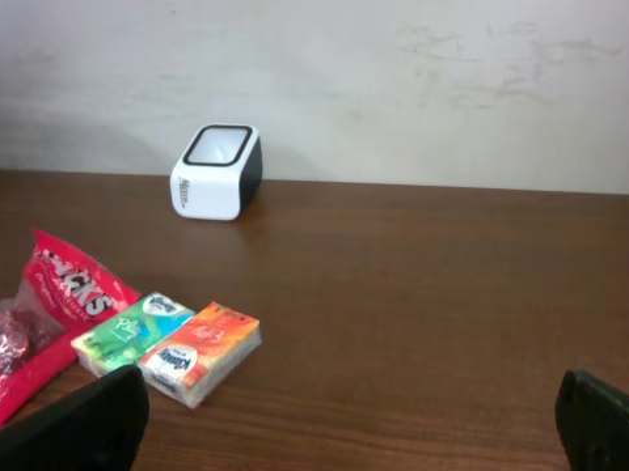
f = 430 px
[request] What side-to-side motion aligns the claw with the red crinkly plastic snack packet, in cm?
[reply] left by 24
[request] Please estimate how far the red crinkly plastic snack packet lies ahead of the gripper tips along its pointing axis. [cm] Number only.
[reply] 15
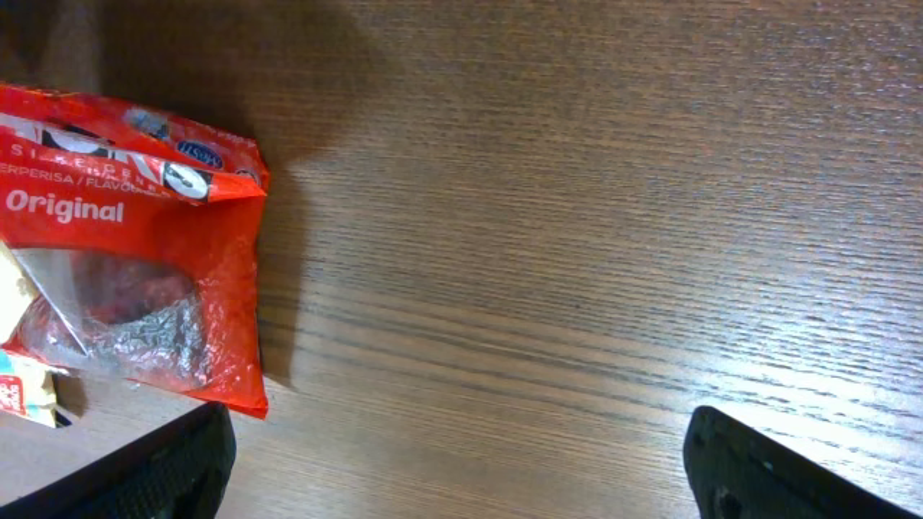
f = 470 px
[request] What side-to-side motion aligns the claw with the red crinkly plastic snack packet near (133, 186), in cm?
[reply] left by 11
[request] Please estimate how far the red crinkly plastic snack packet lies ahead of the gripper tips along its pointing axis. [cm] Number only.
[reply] 8
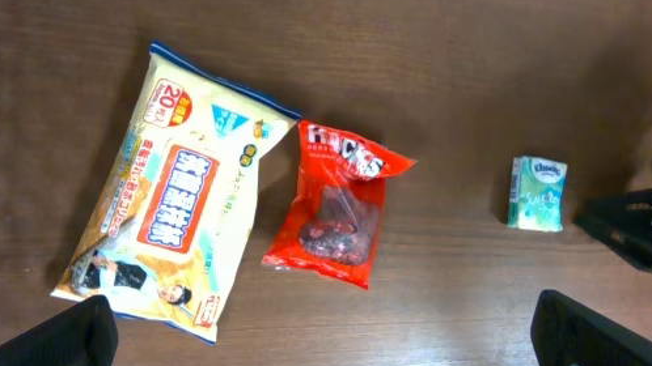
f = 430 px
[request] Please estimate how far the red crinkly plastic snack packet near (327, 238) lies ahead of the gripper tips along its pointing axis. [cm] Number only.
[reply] 23
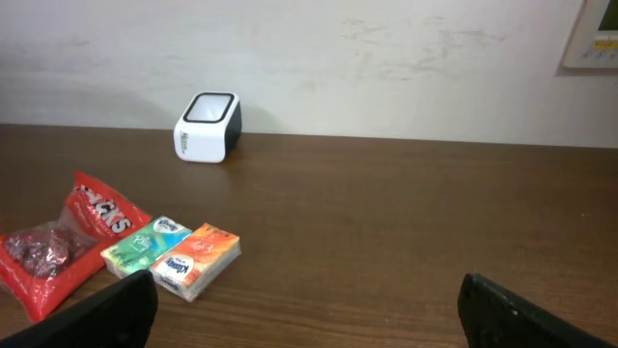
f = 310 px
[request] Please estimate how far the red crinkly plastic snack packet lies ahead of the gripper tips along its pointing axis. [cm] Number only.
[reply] 16
